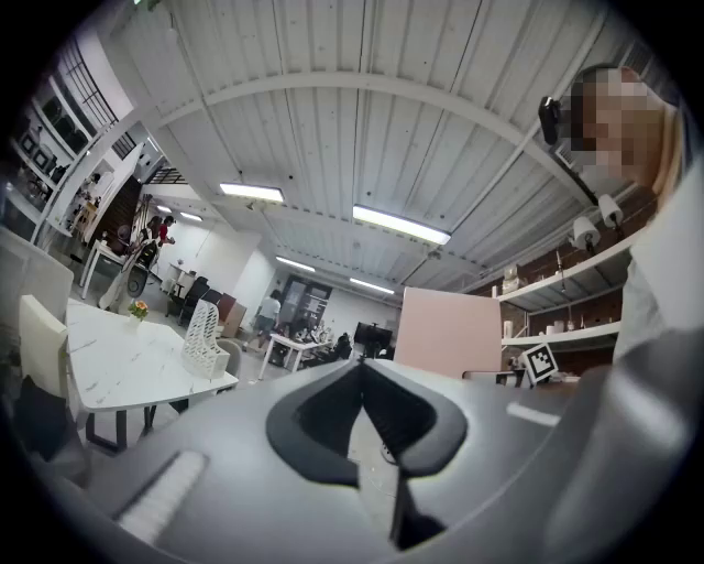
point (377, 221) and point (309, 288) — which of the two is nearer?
point (377, 221)

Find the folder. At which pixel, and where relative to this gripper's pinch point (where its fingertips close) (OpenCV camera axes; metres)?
[448,331], offset (0.209, 0.068, 0.235)

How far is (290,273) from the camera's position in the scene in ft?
17.64

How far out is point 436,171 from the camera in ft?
4.83

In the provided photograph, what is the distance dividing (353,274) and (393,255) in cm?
160.9

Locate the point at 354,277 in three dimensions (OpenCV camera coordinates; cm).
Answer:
(-0.2, -4.7, 462.5)

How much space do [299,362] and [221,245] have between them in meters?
3.84

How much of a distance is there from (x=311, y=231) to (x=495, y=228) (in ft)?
10.79

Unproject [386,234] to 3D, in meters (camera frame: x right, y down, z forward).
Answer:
(0.536, -0.753, 2.708)

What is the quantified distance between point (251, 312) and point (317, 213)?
12.159ft

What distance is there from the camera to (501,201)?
142.4cm

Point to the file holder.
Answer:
(204, 339)

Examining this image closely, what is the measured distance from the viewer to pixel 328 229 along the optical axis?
2.74 m

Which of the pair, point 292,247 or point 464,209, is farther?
point 292,247

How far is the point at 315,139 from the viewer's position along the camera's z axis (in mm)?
1507

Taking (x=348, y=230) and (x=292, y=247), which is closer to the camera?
(x=348, y=230)

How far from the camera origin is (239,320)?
3.73 m

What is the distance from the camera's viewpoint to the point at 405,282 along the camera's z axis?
4.40 metres

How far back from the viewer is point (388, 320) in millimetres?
5130
